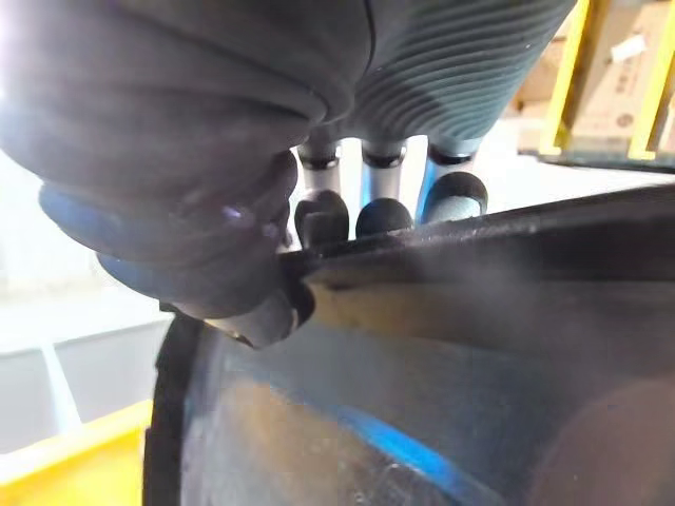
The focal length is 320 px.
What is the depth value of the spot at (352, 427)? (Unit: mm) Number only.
90

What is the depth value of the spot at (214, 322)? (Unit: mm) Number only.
77

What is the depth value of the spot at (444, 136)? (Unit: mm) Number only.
95

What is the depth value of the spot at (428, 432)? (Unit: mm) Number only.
72

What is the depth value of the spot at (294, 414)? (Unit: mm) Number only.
113

